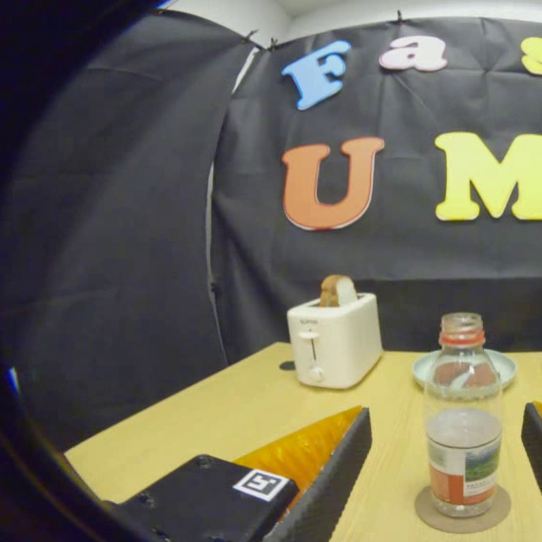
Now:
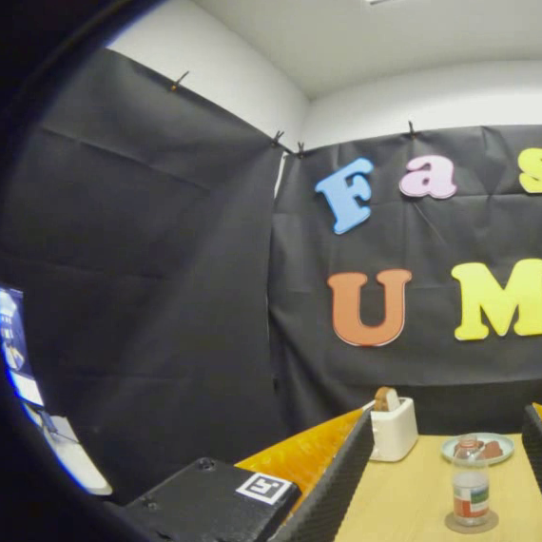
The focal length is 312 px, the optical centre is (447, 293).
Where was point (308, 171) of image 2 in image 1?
[278, 60]
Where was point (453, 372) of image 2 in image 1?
[431, 263]
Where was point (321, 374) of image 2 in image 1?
[267, 270]
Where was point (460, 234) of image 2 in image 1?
[449, 104]
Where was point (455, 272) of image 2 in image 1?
[440, 141]
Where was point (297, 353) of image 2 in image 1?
[239, 248]
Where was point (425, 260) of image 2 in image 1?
[404, 128]
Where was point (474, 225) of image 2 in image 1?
[467, 97]
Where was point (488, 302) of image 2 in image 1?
[480, 177]
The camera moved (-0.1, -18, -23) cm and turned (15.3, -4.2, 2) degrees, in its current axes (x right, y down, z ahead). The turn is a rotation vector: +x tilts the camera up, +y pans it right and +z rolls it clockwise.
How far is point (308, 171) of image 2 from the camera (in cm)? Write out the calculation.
In image 1: (278, 60)
Lens distortion: too large to triangulate
Estimated depth ≈ 134.9 cm
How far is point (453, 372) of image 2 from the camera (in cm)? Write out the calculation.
In image 1: (431, 263)
Lens distortion: too large to triangulate
Estimated depth ≈ 101.3 cm
